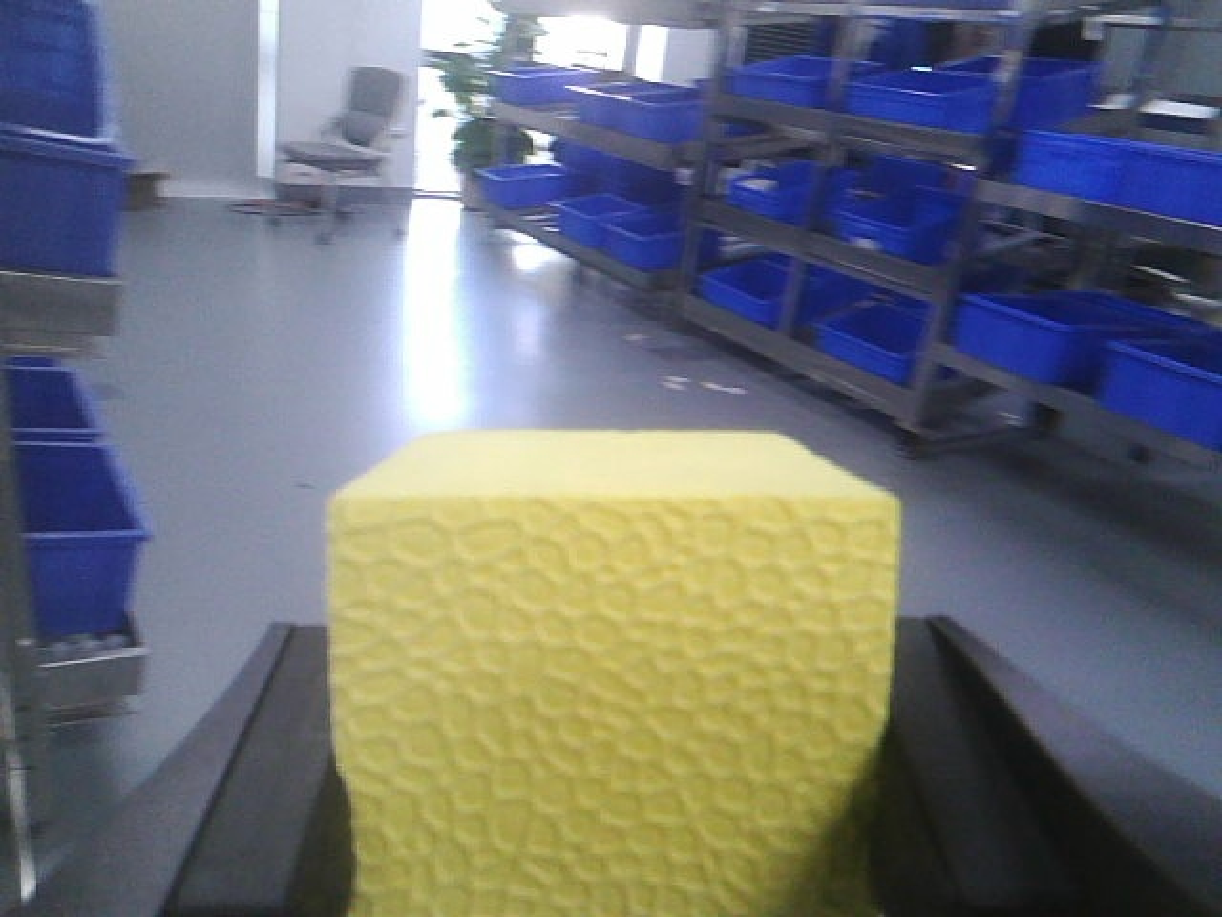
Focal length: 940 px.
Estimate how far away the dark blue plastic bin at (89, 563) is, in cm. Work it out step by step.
Physical size ≈ 33.6 cm
Endpoints: (76, 443), (97, 633)
Size in the image = sqrt((97 - 76)^2 + (633 - 443)^2) = 191 px
Depth = focal length * physical size / size in the image = 940 * 33.6 / 191 = 165.4 cm
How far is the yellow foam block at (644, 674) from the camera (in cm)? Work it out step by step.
Physical size ≈ 4.9 cm
Endpoints: (333, 674), (888, 674)
Size in the image = 888 - 333 = 555 px
Depth = focal length * physical size / size in the image = 940 * 4.9 / 555 = 8.3 cm
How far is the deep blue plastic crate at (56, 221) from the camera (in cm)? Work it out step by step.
Physical size ≈ 12.2 cm
Endpoints: (51, 270), (65, 142)
Size in the image = sqrt((65 - 51)^2 + (270 - 142)^2) = 129 px
Depth = focal length * physical size / size in the image = 940 * 12.2 / 129 = 88.9 cm
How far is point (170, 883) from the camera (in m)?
0.067
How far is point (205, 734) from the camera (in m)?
0.087
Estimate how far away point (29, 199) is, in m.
0.913
